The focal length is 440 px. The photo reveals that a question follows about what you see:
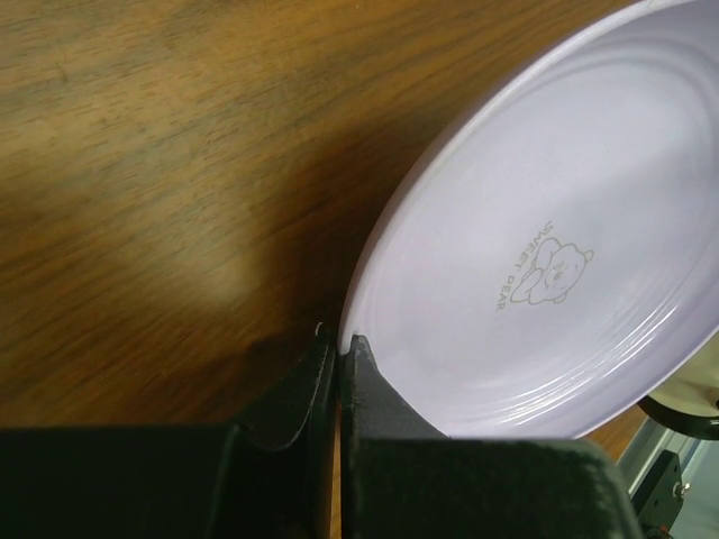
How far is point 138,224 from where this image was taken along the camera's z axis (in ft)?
0.396

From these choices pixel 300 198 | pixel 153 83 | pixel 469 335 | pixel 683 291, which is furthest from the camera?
pixel 683 291

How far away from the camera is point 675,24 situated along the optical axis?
11.3 cm

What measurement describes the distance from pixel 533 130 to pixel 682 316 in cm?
14.2

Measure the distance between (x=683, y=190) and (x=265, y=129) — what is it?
16.3 cm

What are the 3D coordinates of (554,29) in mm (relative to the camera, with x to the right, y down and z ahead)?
(96, -125, 222)

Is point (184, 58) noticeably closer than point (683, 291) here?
Yes

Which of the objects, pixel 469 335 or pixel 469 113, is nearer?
pixel 469 113

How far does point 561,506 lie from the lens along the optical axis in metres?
0.031

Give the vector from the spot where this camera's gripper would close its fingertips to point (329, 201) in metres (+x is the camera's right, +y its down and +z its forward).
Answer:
(-0.005, -0.050, 0.007)

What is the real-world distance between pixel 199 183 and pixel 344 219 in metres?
0.052

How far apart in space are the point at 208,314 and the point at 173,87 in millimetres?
67

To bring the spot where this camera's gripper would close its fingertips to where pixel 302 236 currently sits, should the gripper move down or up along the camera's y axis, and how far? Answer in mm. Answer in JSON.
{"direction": "up", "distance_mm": 37}

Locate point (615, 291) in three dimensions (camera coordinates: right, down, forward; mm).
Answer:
(113, 8, 198)

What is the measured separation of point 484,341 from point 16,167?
0.532 ft

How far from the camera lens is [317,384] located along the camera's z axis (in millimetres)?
99

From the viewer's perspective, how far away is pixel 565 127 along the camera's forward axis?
0.133 metres

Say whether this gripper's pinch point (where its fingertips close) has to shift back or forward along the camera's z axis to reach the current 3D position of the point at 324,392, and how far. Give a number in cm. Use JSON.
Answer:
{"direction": "back", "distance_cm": 5.2}

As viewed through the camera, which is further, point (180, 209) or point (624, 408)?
point (624, 408)

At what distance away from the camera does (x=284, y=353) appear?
0.153 m

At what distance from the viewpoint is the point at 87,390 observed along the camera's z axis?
118mm

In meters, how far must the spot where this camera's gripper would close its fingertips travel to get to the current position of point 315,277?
0.026

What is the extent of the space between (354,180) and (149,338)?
0.282 ft

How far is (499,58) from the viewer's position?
198 millimetres

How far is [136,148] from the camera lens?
0.387 ft

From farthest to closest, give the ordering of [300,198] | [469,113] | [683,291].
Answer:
[683,291] > [300,198] > [469,113]

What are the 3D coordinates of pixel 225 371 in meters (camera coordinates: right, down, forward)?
(-0.046, 0.032, 0.141)
